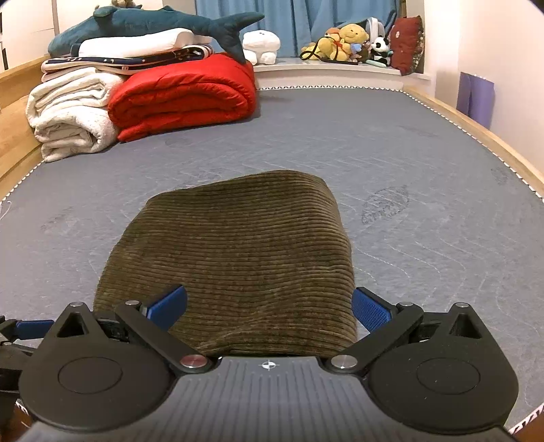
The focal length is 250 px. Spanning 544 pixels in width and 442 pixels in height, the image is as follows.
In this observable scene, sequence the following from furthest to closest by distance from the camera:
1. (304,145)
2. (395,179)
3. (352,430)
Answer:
(304,145)
(395,179)
(352,430)

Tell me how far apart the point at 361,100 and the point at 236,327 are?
44.82 inches

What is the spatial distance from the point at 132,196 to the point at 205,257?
0.39 meters

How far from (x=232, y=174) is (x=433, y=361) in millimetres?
557

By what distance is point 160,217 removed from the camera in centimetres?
34.6

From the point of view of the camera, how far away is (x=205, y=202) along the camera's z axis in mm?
355

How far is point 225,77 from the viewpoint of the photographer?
0.76 metres

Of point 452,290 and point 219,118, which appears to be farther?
point 219,118

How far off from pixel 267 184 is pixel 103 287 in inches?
10.25

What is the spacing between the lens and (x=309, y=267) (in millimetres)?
263

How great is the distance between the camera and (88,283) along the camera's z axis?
35.4cm

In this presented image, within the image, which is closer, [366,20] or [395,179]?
[395,179]

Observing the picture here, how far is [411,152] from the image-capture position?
23.27 inches

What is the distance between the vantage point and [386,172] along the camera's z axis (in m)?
0.52

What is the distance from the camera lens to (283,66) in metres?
1.17

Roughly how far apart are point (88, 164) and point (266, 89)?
0.99 meters

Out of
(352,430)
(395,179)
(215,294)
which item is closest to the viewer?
(352,430)

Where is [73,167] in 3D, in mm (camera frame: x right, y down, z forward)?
(-826, -255, 819)

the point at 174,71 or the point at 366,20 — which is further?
the point at 366,20

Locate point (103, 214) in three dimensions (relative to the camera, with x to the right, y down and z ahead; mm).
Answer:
(-392, -32, 510)

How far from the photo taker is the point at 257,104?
1.05 m

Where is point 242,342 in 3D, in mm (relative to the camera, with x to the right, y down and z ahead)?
(-22, 98, 203)

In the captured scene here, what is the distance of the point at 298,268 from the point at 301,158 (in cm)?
39.4
